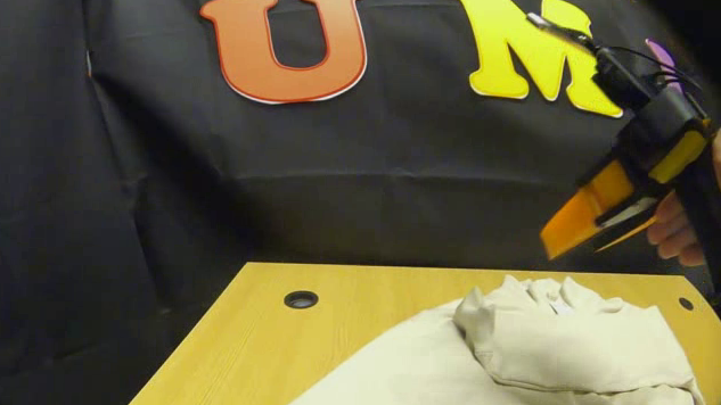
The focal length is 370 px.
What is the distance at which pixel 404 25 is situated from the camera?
0.580 metres

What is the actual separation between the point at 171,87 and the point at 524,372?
0.737 meters

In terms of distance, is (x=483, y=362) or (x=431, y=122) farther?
(x=431, y=122)

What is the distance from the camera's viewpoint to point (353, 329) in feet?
1.474

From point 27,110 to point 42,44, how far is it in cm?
17.4

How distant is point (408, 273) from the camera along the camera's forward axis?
2.070ft

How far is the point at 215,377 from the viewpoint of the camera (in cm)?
32.6

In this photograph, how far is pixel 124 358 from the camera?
24.75 inches

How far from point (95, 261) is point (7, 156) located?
31.6 cm

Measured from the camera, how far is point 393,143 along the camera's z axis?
624mm

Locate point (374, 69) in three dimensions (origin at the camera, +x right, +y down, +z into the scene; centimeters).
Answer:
(4.2, -26.1, 60.4)

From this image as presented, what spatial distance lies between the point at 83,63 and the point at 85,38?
0.077 meters

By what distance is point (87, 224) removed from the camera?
57.4 cm

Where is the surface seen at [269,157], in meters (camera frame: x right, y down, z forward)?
(-0.158, -0.094, 0.640)

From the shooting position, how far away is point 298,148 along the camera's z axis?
635 mm

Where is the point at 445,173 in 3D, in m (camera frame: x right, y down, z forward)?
(0.151, -0.061, 0.626)

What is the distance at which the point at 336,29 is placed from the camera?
0.595 metres

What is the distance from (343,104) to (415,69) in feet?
0.484

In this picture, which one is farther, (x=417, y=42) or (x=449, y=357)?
(x=417, y=42)

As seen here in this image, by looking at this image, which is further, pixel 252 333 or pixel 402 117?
pixel 402 117

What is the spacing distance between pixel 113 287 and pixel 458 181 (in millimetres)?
732
